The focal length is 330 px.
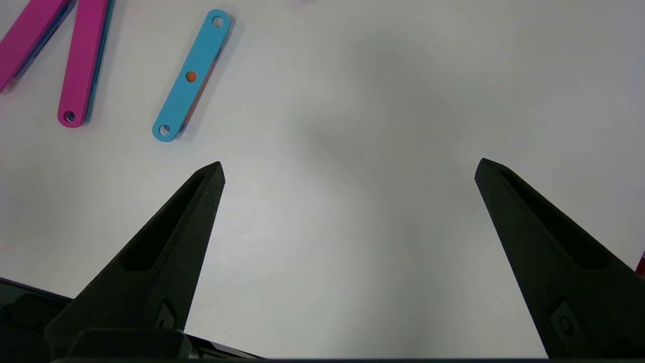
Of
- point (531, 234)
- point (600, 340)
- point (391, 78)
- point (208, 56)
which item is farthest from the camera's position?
point (391, 78)

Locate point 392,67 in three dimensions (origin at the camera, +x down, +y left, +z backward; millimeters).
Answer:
(-107, -61, -294)

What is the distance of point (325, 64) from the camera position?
29.0 cm

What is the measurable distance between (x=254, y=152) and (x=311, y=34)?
0.115 meters

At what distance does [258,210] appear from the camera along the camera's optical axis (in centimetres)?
29.9

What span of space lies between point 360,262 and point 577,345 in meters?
0.237

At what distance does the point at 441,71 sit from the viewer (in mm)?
298

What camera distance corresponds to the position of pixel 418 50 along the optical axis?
295 millimetres

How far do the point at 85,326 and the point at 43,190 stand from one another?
30.0 cm

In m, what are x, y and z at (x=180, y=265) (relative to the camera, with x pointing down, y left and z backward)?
(0.021, 0.039, -0.087)

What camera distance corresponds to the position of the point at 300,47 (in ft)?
0.944

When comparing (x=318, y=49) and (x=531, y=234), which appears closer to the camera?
(x=531, y=234)

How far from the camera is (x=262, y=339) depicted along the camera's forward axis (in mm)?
310

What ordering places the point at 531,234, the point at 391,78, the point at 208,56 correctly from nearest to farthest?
the point at 531,234, the point at 208,56, the point at 391,78

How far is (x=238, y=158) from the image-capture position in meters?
0.294

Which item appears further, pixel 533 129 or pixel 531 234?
pixel 533 129

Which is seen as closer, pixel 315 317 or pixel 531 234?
pixel 531 234

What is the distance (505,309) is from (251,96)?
0.316 metres

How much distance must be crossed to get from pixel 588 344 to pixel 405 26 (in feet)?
0.929

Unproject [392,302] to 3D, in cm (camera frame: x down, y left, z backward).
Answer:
(11.1, -6.4, -31.3)

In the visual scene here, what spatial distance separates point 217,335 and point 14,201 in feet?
0.700

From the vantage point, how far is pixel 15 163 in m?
0.282

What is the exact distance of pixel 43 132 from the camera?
0.282 m
